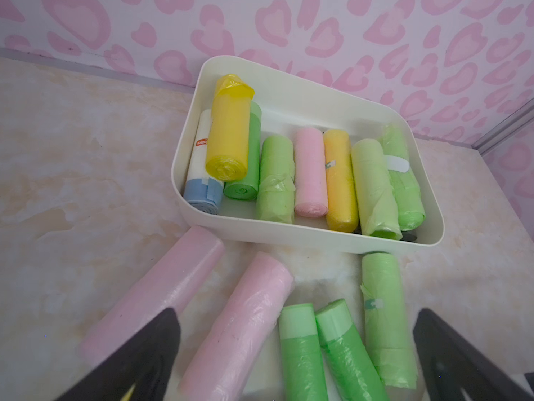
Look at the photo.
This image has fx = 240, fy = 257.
With respect to the fingers, the light green roll at column 386, row 327 is located on the right.
Viewed through the wrist-mounted camera, the light green roll at column 386, row 327 is displaced vertically from the gripper's boresight by 0.17 metres down.
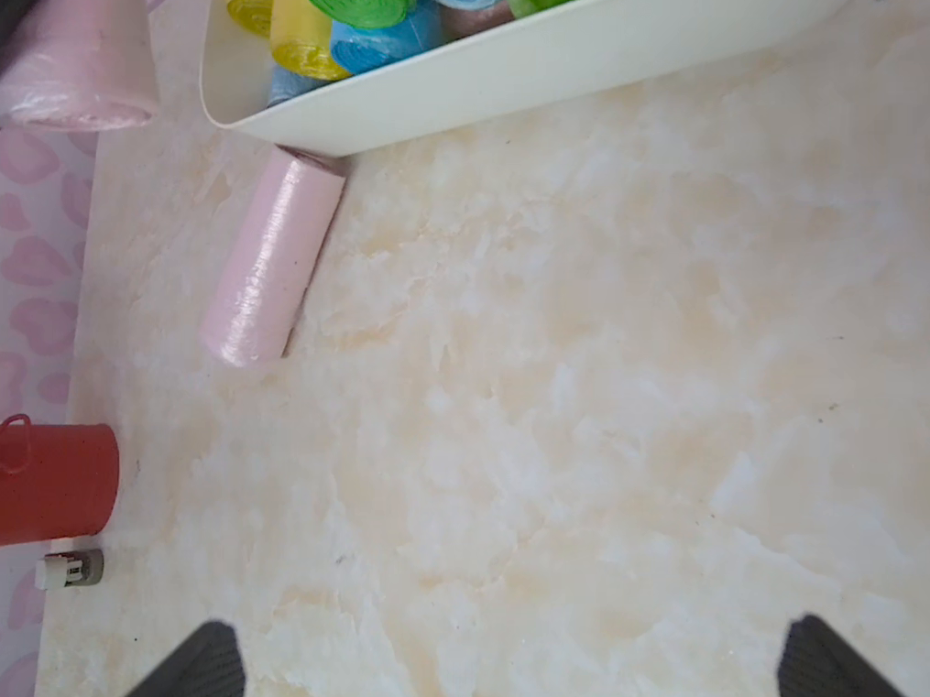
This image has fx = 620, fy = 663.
With respect to the fingers, the storage box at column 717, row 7 is located on the right.
Viewed through the wrist-mounted camera, the storage box is displaced vertically from the gripper's boresight by 0.08 metres up.
